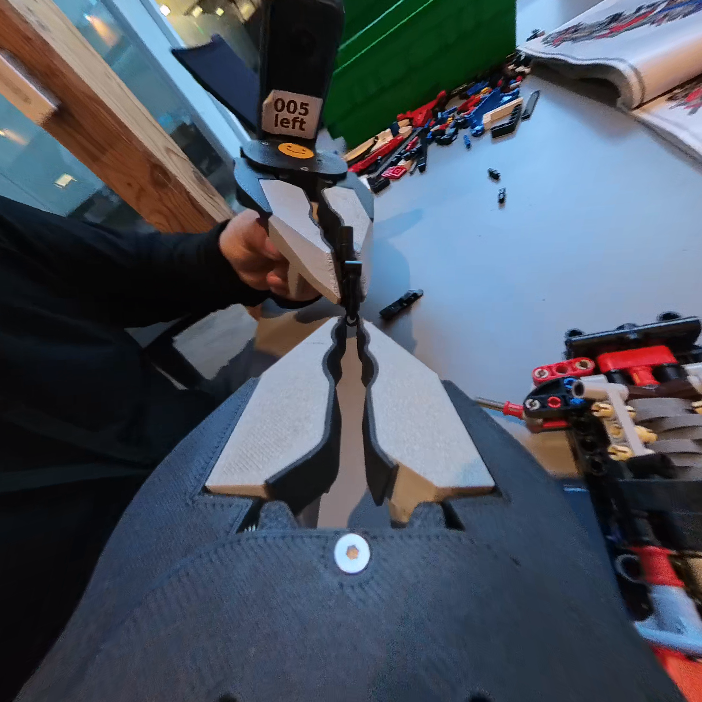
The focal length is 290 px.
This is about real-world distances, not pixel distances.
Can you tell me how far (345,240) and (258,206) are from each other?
2.36 inches

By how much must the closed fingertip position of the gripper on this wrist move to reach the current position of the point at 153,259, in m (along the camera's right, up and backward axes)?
(-0.235, 0.095, -0.199)

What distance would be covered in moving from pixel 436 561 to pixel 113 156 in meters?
1.14

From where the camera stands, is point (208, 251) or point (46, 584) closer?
point (46, 584)

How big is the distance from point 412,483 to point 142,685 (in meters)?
0.05

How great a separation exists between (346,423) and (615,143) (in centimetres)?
29.7

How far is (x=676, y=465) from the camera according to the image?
0.313 feet

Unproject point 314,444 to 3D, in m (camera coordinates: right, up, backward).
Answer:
(-0.009, -0.023, -0.073)

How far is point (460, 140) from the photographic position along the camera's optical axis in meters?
0.35

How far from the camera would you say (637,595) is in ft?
0.30

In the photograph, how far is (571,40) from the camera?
314 millimetres

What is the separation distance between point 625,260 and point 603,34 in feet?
0.98

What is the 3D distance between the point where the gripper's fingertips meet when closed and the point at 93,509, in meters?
0.26

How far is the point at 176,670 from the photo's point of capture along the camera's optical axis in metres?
0.04

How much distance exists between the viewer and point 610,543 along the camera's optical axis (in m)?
0.11

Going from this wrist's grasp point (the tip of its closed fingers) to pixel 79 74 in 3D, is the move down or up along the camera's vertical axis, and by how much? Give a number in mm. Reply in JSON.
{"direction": "up", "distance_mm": 625}

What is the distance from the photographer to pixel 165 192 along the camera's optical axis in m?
0.87

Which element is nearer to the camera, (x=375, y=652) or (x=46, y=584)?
(x=375, y=652)

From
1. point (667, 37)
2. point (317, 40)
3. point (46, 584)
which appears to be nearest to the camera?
point (317, 40)

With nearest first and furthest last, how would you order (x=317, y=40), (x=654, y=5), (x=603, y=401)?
1. (x=603, y=401)
2. (x=317, y=40)
3. (x=654, y=5)

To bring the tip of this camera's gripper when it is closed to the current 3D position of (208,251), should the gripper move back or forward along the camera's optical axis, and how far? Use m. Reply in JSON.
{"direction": "forward", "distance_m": 0.145}

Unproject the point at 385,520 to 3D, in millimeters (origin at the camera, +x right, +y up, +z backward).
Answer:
(19, -92, -159)

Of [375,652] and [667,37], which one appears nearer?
[375,652]

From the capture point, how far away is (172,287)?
1.175 ft

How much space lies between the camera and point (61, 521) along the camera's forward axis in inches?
8.58

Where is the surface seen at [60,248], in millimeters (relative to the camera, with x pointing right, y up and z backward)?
(-302, 106, -306)

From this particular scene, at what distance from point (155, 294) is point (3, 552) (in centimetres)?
27.0
